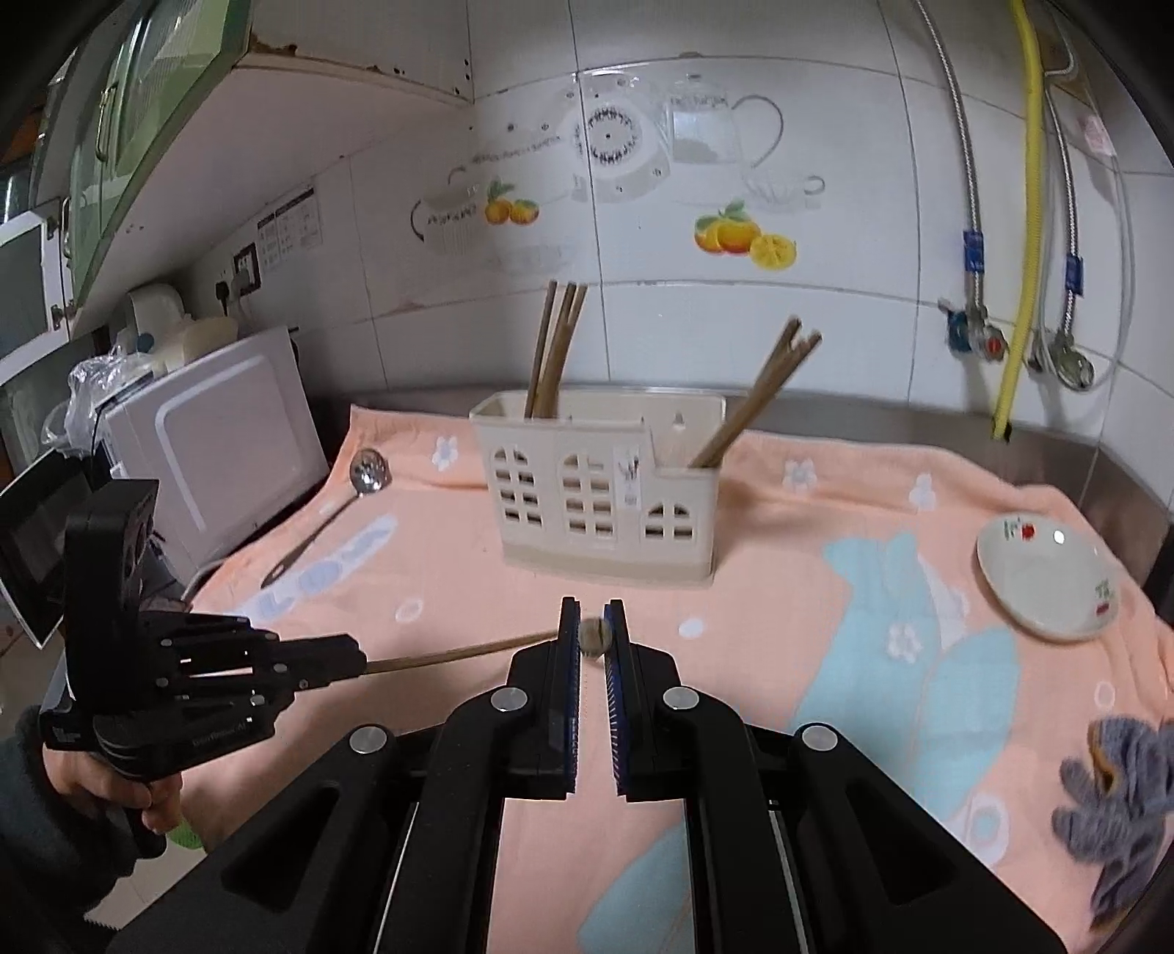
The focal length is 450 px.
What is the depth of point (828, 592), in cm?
33.3
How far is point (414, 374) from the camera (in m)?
0.57
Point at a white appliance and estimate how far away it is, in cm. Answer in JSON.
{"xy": [226, 435], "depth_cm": 43.2}
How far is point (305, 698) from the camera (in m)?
0.28
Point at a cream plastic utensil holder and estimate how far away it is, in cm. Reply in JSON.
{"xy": [596, 492], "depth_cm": 33.8}
